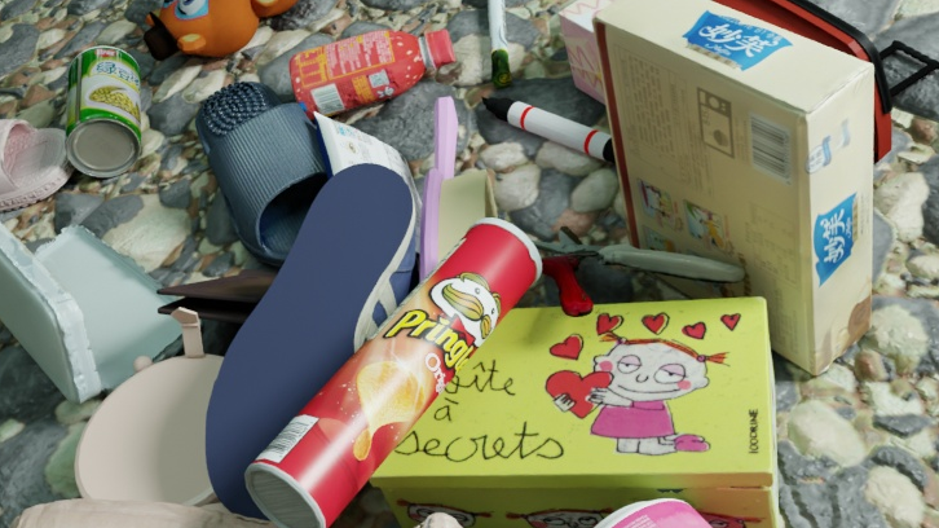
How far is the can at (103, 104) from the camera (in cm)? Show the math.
Edge pixels: (102, 45), (101, 179)
Physical size across the view ≈ 12.3 cm
Apparent size = sqrt((102 - 101)^2 + (179 - 45)^2) = 134 px
Focal length ≈ 1190 px
Distance = focal length * physical size / apparent size = 1190 * 12.3 / 134 = 109.2 cm
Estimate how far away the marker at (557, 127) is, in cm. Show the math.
Edge pixels: (482, 100), (613, 151)
Physical size across the view ≈ 10.9 cm
Apparent size = sqrt((613 - 482)^2 + (151 - 100)^2) = 141 px
Distance = focal length * physical size / apparent size = 1190 * 10.9 / 141 = 92.0 cm
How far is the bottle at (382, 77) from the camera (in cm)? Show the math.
Edge pixels: (292, 89), (451, 46)
Physical size across the view ≈ 14.1 cm
Apparent size = sqrt((451 - 292)^2 + (89 - 46)^2) = 165 px
Distance = focal length * physical size / apparent size = 1190 * 14.1 / 165 = 101.7 cm
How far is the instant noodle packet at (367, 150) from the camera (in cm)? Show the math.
Edge pixels: (316, 125), (419, 201)
Physical size across the view ≈ 9.6 cm
Apparent size = sqrt((419 - 316)^2 + (201 - 125)^2) = 128 px
Distance = focal length * physical size / apparent size = 1190 * 9.6 / 128 = 89.2 cm
